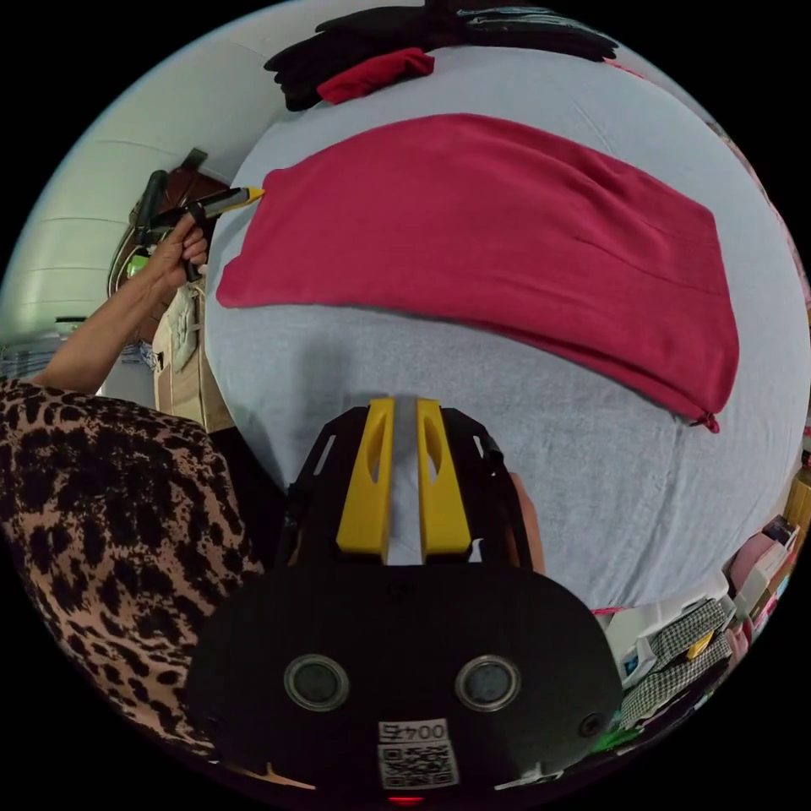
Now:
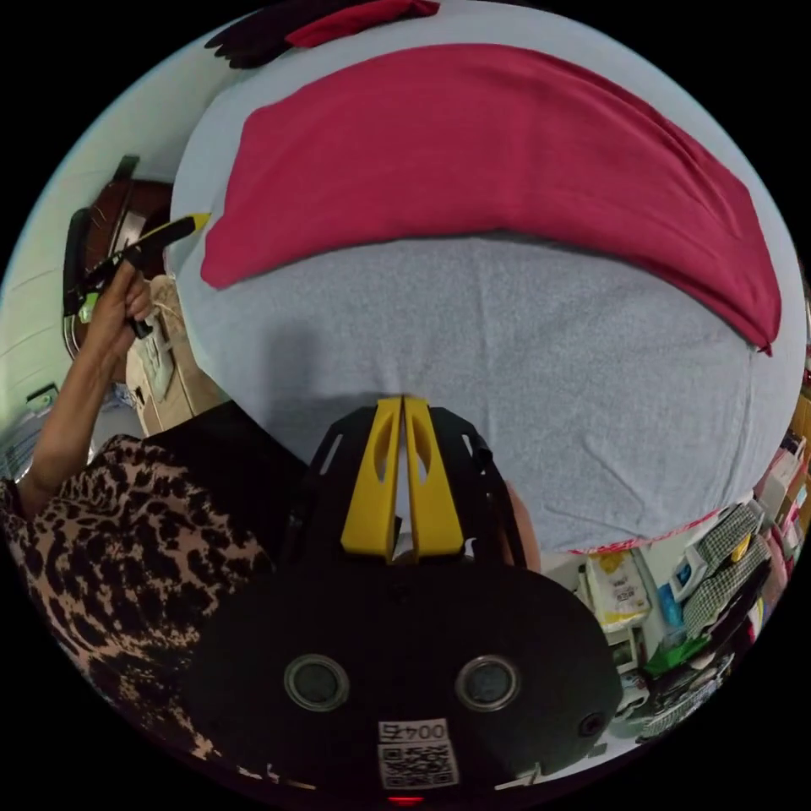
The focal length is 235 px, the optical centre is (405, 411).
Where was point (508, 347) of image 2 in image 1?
[352, 385]
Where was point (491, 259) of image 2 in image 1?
[352, 323]
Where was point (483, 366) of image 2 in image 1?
[337, 396]
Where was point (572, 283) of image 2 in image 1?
[401, 342]
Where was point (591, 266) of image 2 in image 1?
[420, 328]
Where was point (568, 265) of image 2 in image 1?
[401, 328]
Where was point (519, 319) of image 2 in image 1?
[360, 367]
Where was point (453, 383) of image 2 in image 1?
[321, 404]
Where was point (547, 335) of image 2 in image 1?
[377, 380]
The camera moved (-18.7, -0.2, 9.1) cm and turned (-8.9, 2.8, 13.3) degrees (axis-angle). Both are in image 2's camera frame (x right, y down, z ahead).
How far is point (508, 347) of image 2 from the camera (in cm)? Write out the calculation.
Match in image 1: (352, 385)
Lens distortion: too large to triangulate
Depth by eye ≈ 19.7 cm
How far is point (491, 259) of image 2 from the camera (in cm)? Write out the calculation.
Match in image 1: (352, 323)
Lens distortion: too large to triangulate
Depth by eye ≈ 17.5 cm
